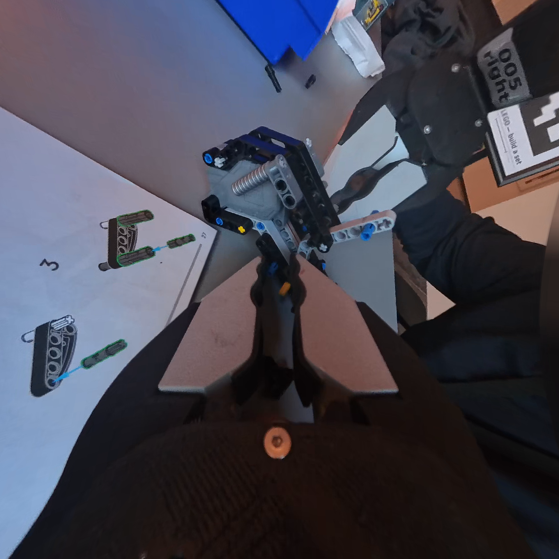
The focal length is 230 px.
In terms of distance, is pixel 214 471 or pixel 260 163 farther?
pixel 260 163

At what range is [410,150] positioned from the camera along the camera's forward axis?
179 millimetres

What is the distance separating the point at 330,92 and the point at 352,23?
0.551ft

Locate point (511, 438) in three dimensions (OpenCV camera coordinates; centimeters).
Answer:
(22.7, 15.5, 22.9)

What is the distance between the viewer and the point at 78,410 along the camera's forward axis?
8.9 centimetres

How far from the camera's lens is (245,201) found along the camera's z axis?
0.435 feet

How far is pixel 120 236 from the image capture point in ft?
0.37

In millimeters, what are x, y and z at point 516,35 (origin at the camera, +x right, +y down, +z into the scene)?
(128, -131, 126)

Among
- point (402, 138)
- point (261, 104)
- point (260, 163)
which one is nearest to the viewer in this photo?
point (260, 163)

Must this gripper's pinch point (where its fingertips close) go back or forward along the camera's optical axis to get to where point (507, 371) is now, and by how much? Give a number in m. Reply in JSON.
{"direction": "forward", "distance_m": 0.105}

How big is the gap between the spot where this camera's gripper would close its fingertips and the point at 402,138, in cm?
13.3

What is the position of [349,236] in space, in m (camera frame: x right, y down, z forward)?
(0.039, -0.024, 0.132)

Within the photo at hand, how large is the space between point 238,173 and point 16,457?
14.0cm

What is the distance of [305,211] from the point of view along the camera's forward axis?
0.13 m

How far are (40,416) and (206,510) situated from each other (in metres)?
0.08

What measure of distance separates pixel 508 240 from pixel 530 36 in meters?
0.29

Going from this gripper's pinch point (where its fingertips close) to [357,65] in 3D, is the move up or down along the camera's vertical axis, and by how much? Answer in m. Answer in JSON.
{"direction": "up", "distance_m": 0.374}

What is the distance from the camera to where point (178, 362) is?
2.80 inches

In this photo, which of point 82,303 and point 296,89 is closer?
point 82,303

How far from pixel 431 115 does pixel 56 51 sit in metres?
0.22

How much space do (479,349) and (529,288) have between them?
0.337 feet

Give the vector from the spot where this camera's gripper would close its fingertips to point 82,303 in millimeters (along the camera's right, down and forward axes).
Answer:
(-82, 25, -55)

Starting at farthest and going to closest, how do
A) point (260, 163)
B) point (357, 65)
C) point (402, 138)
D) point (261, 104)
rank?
point (357, 65) > point (261, 104) > point (402, 138) > point (260, 163)

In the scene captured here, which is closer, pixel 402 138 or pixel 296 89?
pixel 402 138

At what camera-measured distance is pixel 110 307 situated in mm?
103

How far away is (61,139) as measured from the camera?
4.29 inches

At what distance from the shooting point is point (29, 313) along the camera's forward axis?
0.09 meters
